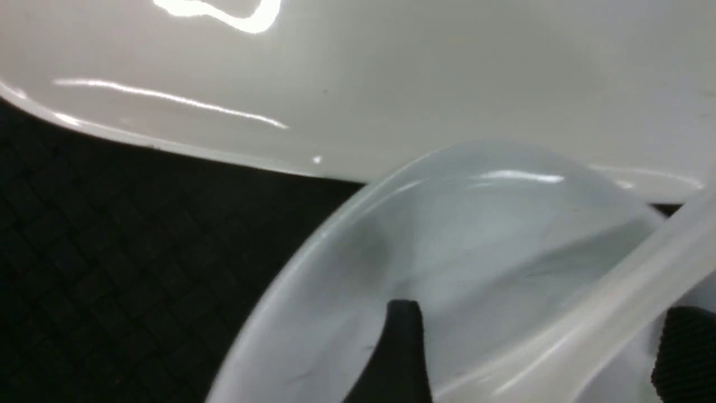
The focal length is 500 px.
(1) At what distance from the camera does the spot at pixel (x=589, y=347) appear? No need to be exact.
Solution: 117 mm
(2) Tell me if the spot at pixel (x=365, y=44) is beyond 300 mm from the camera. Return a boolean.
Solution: false
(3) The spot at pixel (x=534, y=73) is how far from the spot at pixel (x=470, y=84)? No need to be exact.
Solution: 17 mm
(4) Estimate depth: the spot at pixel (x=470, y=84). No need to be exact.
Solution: 135 mm
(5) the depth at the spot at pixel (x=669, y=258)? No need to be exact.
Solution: 115 mm
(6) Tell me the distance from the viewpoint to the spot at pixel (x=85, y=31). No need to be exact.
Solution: 129 mm
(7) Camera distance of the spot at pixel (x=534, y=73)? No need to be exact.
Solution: 135 mm
